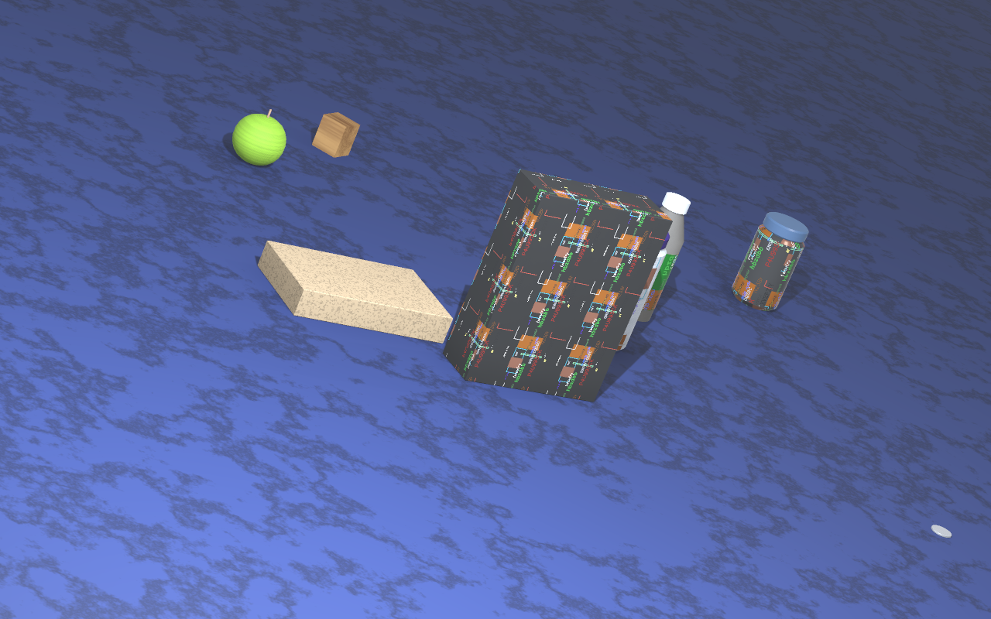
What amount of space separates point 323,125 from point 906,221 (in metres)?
1.079

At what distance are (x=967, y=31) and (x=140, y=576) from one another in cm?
359.4

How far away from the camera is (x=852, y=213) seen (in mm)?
4327

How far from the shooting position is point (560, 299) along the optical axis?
10.404ft

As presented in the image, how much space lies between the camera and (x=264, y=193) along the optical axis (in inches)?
136.09

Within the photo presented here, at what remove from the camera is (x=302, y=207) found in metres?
3.463

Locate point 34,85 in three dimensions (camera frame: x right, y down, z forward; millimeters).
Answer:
(-520, -253, 3492)

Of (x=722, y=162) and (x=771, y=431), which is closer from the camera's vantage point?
(x=771, y=431)

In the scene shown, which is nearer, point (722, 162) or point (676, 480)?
point (676, 480)

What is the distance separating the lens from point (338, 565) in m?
2.656

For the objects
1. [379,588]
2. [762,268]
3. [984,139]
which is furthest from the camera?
[984,139]

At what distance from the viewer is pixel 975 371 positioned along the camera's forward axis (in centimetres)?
387.1

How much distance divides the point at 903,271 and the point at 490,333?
3.776ft

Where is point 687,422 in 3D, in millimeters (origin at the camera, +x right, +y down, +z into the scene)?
(205, 120, 3309)

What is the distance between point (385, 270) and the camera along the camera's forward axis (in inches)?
129.34

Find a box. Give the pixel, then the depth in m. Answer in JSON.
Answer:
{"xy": [354, 292], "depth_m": 3.187}

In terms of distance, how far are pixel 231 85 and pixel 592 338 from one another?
763 mm

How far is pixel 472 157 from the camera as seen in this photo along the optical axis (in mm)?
3882
